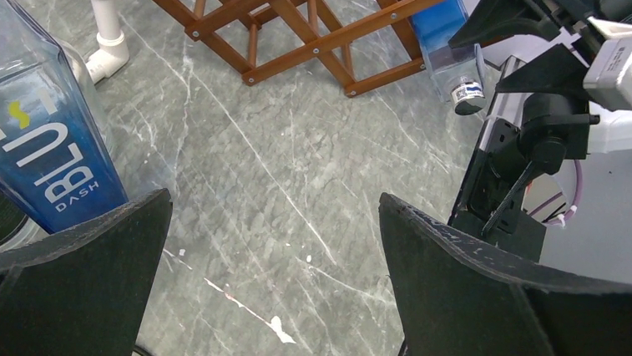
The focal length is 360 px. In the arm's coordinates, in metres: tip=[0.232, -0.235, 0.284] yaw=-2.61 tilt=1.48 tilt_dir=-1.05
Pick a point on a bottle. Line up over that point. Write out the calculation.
Bottle: pixel (455, 65)
Spot straight below the gripper: (234, 316)
Gap right in the image ~ 0.213 m
Gap up in the image ~ 0.244 m
Image right, in the arm's axes = (cos(yaw), sin(yaw)) = (cos(-2.61), sin(-2.61)) = (-0.862, -0.507)
Image up, in the arm's axes = (-sin(yaw), cos(yaw)) = (0.507, -0.862)
Move = gap right * image right + gap up * image up = 0.213 * (-0.862, -0.507) + 0.244 * (0.507, -0.862) = (-0.060, -0.318) m
New position = tip + move = (0.232, -0.235) + (-0.060, -0.318) = (0.172, -0.553) m
Length of the move = sqrt((-0.060)**2 + (-0.318)**2) = 0.324 m
Already lined up (within 0.02 m)? 0.324 >= 0.02, so no
